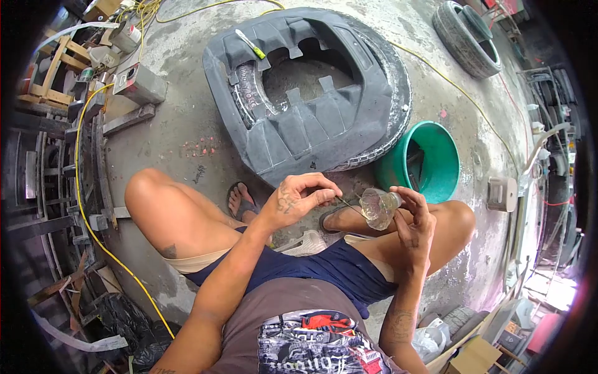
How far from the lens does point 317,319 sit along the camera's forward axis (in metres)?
0.255

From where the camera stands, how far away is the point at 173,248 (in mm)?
293

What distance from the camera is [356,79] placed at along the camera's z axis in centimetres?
43.9

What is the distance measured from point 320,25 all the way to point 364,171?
552 mm

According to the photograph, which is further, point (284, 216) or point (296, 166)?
point (296, 166)

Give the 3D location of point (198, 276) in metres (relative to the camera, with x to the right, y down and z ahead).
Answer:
(-0.212, 0.195, 0.341)

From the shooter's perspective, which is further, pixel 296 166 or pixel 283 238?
pixel 283 238

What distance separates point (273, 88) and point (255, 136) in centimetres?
37.0

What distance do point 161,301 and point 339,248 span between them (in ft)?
3.274

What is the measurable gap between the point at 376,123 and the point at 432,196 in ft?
1.200

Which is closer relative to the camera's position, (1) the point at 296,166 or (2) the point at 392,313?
(2) the point at 392,313

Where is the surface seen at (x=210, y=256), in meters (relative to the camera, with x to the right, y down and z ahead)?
(-0.172, 0.141, 0.336)

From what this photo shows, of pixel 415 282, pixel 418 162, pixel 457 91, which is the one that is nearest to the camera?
pixel 415 282

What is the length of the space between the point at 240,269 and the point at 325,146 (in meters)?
0.332

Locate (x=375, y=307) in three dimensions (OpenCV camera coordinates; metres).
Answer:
(0.386, 0.596, 0.744)

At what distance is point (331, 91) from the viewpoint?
46.3 cm

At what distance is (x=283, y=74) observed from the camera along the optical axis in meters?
0.699

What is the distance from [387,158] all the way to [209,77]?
589 millimetres

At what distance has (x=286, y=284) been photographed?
33.7 centimetres

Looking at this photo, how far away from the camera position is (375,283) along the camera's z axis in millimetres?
363

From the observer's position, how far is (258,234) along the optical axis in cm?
30.5

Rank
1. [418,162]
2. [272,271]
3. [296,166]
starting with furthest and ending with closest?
[418,162] > [296,166] > [272,271]

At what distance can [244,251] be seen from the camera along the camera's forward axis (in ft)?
0.999
